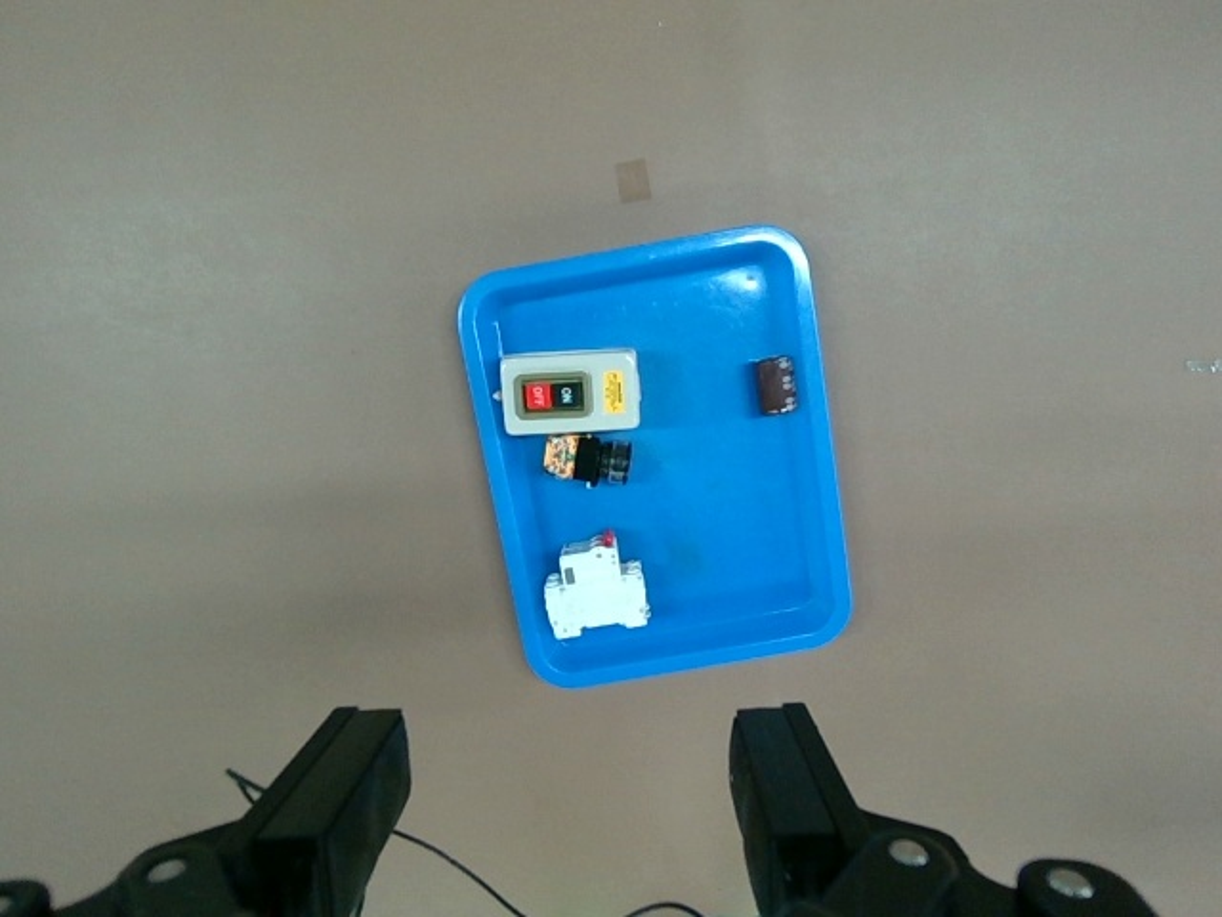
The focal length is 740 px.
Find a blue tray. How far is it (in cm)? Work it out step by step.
Location: (728, 511)
Edge pixels: (625, 250), (696, 666)
Size in the image = sqrt((696 - 625)^2 + (666 - 250)^2) = 422 px
Physical size ≈ 33.2 cm
Distance from the camera = focal length * physical size / size in the image = 740 * 33.2 / 422 = 58.2 cm
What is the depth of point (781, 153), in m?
0.56
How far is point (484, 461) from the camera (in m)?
0.60
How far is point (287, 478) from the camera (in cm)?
60.1
